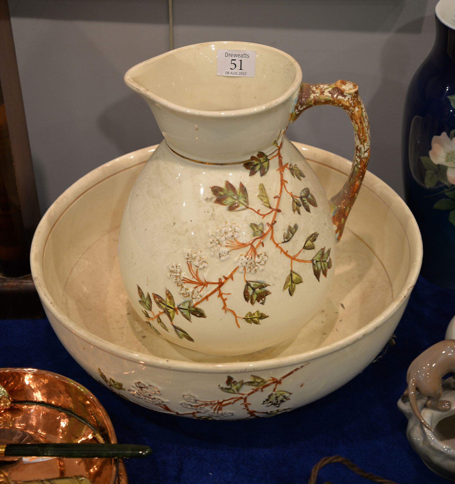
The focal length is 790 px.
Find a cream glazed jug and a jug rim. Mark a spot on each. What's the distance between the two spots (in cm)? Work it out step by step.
Cream glazed jug: pixel (232, 199), depth ≈ 72.9 cm
Jug rim: pixel (215, 113), depth ≈ 67.9 cm
Gap in the image plane ≈ 7.3 cm
Depth gap = 72.9 - 67.9 = 5.0 cm
Total distance = √(gap in the image plane² + depth gap²) = √(7.3² + 5.0²) = 8.8 cm
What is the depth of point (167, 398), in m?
0.736
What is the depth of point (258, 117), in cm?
69.5
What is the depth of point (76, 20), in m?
1.047
